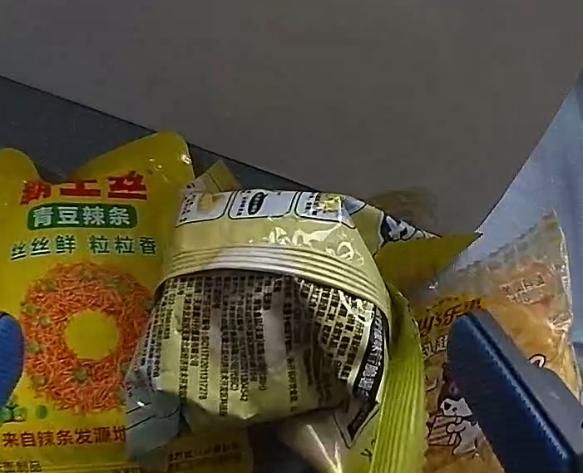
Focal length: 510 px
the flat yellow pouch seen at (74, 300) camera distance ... 148mm
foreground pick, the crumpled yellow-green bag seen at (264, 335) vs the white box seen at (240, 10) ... The crumpled yellow-green bag
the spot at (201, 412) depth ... 116mm
